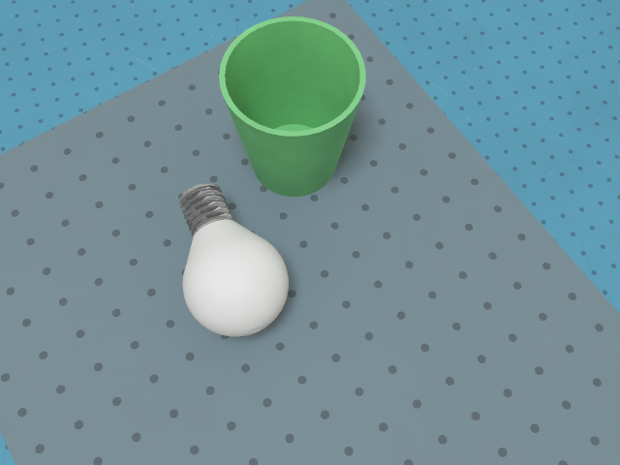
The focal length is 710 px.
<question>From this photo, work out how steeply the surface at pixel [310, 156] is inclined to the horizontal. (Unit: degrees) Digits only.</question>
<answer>83</answer>
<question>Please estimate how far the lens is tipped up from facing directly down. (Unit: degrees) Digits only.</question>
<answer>25</answer>
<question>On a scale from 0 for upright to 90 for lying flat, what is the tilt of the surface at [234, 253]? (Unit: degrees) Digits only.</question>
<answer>77</answer>
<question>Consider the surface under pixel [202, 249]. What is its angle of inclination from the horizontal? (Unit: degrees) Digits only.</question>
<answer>41</answer>
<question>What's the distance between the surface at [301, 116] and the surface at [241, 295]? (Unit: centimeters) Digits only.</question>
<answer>14.4</answer>
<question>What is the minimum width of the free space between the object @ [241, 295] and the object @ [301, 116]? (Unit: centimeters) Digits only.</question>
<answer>2.5</answer>
